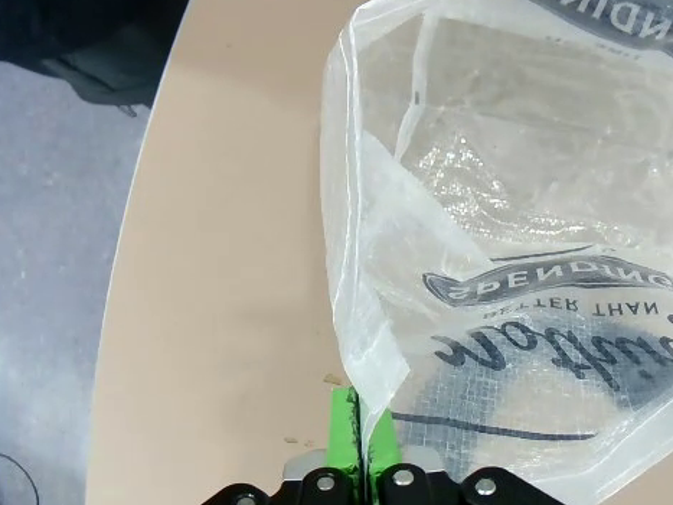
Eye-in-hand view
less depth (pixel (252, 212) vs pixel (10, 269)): Pixel (252, 212)
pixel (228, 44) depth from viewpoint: 382 mm
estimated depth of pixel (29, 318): 1369 mm
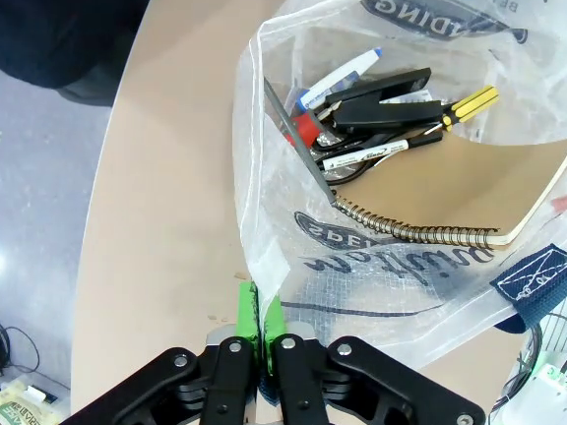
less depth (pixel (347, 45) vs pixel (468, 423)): Pixel (468, 423)
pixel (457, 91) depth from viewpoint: 343 mm
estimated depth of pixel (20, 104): 1212 mm
